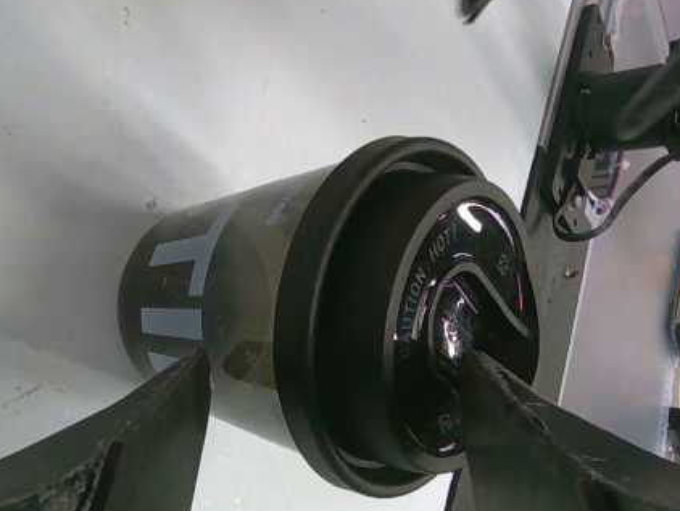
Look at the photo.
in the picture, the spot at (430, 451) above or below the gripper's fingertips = below
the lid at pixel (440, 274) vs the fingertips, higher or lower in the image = higher
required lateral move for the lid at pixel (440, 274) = right
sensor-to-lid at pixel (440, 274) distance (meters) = 0.140
